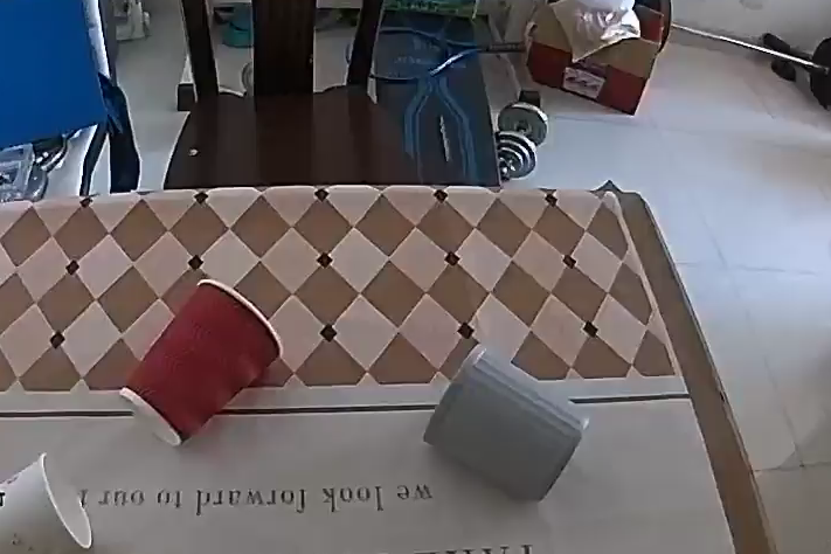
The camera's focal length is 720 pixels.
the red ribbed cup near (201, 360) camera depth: 52.9 centimetres
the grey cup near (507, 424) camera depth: 51.0 centimetres
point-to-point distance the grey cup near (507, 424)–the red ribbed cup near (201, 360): 23.0 centimetres
